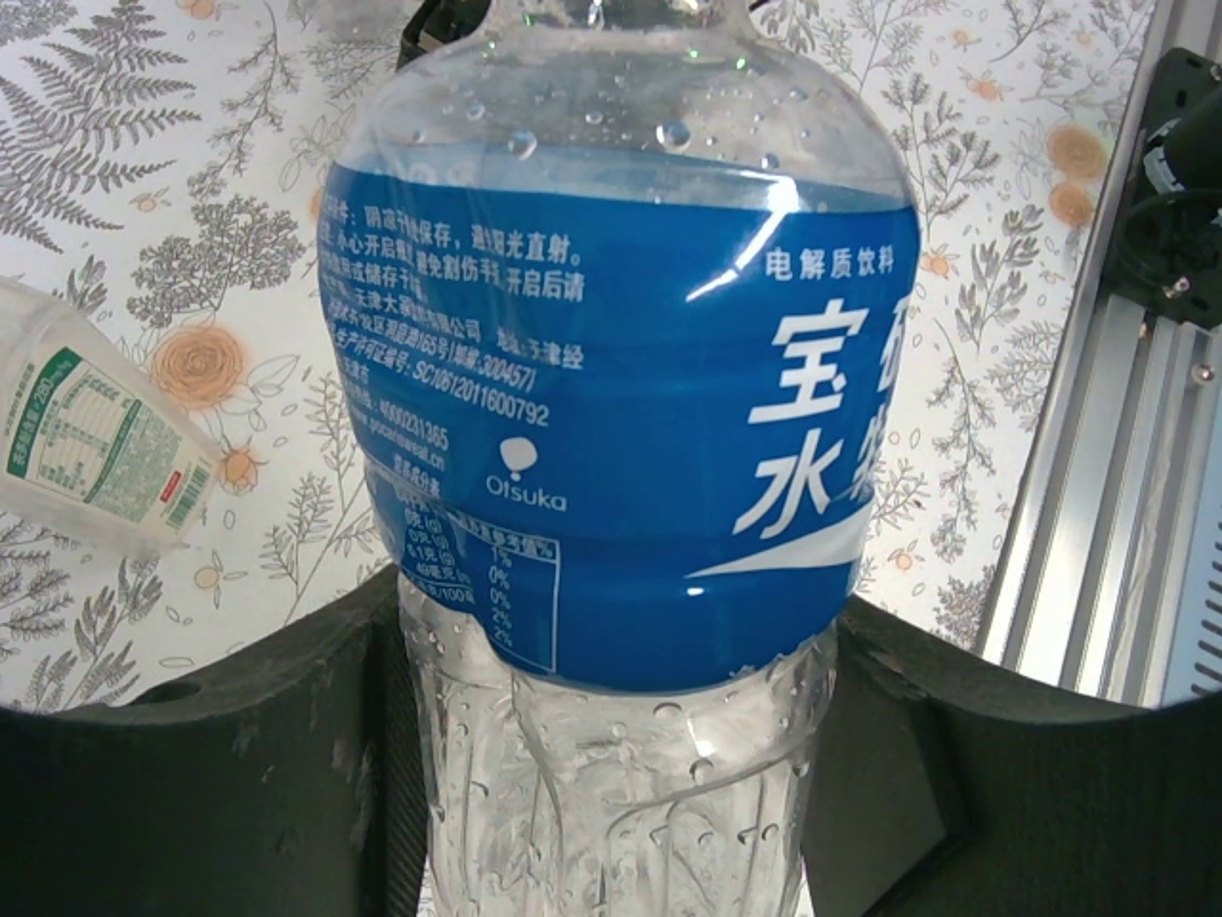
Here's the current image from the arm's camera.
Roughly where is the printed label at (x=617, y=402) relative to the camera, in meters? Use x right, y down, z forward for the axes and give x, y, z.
0.001, -0.005, 0.062
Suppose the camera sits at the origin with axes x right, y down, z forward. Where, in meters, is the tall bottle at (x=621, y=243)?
0.001, -0.017, 0.058
